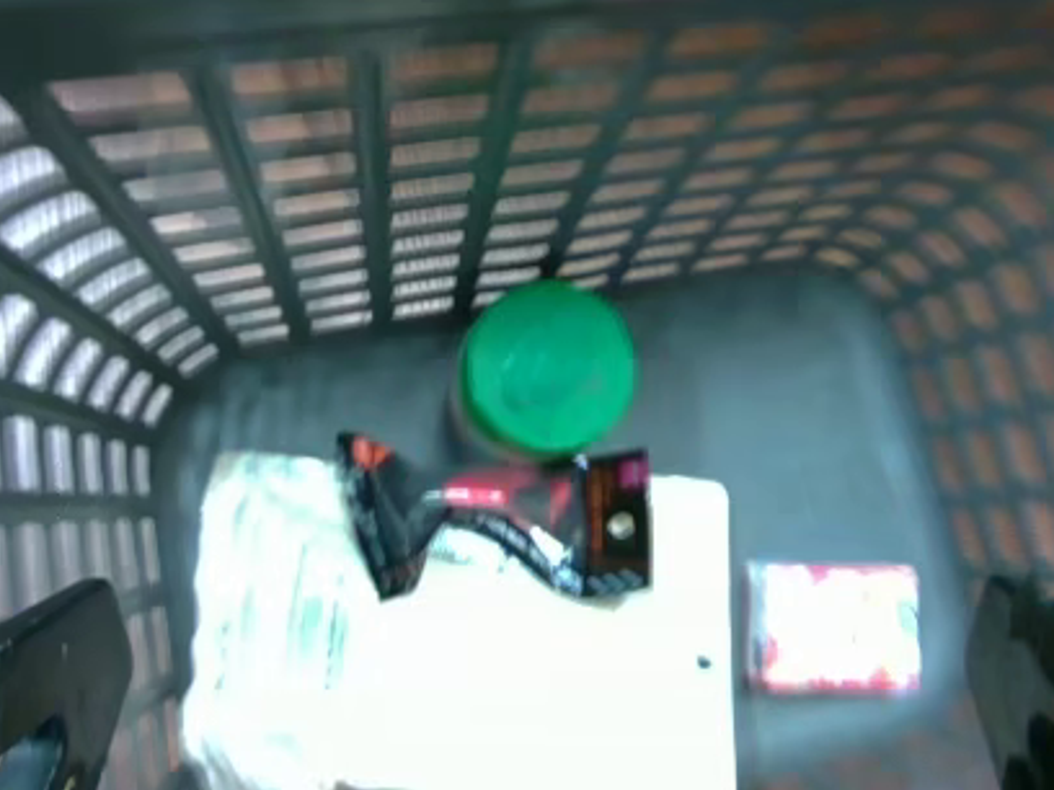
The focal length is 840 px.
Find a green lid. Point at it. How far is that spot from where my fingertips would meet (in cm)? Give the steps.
Where the fingertips would meet: pixel (542, 626), depth ≈ 9.5 cm
Green lid: pixel (546, 370), depth ≈ 31.6 cm
Forward = object depth - fingertip depth = 31.6 - 9.5 = 22.1 cm
Right of the fingertips ≈ -0.1 cm
Down from the fingertips ≈ -1.9 cm
Distance = √(forward² + right² + down²) = √(22.1² + (-0.1)² + (-1.9)²) = 22.2 cm
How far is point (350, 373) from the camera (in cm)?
38.5
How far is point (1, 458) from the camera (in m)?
0.229
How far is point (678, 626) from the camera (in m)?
0.366
